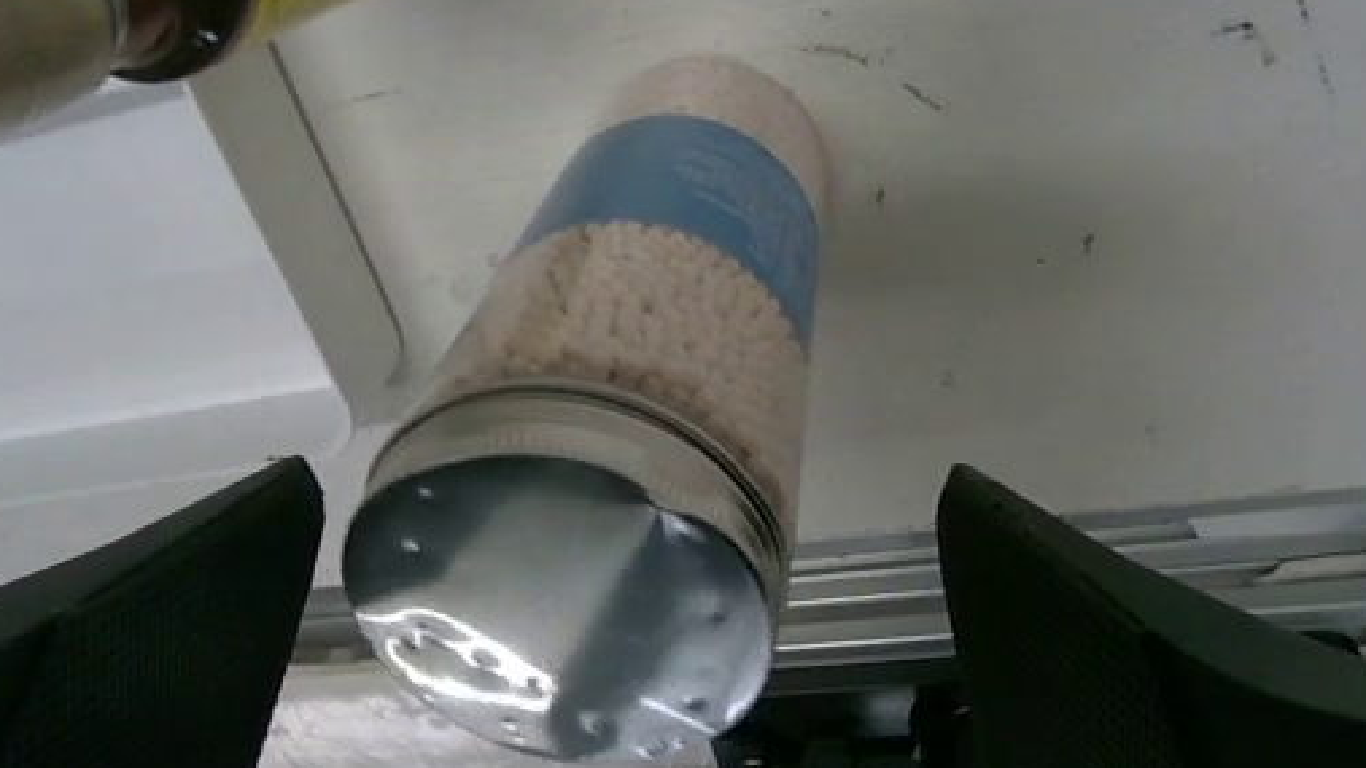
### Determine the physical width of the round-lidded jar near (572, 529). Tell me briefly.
5.1 cm wide.

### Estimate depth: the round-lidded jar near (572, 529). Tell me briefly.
Around 12.4 cm.

